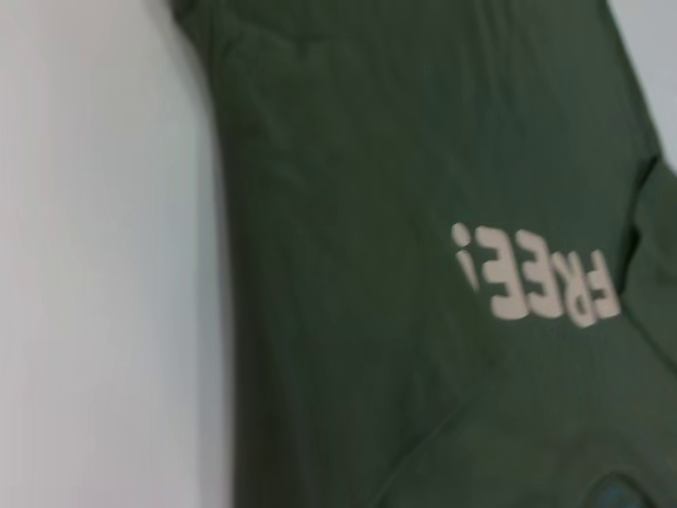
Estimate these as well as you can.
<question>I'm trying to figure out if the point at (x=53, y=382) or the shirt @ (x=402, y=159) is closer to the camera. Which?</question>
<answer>the point at (x=53, y=382)</answer>
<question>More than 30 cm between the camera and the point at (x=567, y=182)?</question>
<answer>yes</answer>
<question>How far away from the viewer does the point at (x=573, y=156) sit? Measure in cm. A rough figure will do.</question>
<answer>48 cm</answer>
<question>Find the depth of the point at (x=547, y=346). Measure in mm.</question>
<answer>369 mm</answer>
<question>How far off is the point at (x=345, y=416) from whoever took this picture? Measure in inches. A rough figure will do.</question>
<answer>10 in</answer>
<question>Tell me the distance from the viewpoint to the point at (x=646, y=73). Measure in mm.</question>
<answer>662 mm</answer>
